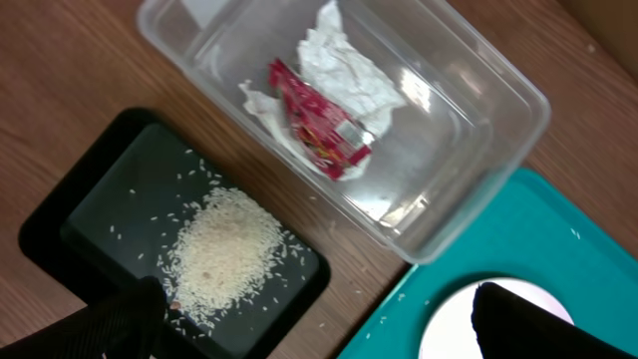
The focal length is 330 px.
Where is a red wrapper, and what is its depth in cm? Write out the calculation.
Pixel: (326, 130)
Endpoints: (270, 73), (355, 164)
Size in pixels = √((355 − 270)² + (164 − 73)²) = 125 px
True size ≈ 12.7 cm
Depth = focal length × true size / size in pixels = 330 × 12.7 / 125 = 33.5 cm
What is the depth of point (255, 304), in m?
0.361
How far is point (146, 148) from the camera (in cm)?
35.3
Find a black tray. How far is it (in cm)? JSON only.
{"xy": [136, 159], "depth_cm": 35.2}
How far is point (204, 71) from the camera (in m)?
0.351
